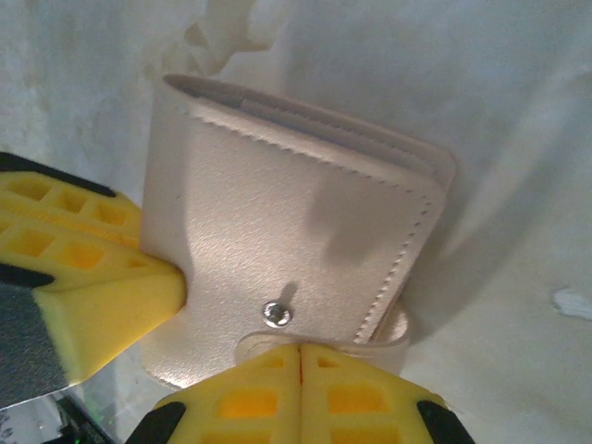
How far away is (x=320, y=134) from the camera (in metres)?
0.081

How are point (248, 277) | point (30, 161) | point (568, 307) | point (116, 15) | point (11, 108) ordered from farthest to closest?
point (11, 108) → point (116, 15) → point (30, 161) → point (248, 277) → point (568, 307)

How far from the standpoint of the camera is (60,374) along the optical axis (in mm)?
97

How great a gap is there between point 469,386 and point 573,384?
0.075 feet

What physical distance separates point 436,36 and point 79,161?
23.4 centimetres

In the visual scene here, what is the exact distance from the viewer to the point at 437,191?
75 mm

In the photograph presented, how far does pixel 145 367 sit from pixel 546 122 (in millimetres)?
140

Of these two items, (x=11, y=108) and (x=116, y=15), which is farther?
(x=11, y=108)

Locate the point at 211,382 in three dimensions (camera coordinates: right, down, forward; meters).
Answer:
(-0.017, 0.031, 0.071)

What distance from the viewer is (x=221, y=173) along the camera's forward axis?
0.088m

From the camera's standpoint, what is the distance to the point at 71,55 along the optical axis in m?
0.209

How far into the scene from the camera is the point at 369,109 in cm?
9.5

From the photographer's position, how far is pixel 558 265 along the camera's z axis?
0.246ft

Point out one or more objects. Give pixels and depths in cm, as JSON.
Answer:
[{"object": "folded card holder", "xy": [296, 231], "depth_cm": 8.7}]

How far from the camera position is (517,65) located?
0.072 metres

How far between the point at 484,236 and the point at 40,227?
0.375ft

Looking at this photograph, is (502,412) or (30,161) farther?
(30,161)

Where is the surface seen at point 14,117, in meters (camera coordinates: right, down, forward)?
(-0.245, -0.094, 0.313)
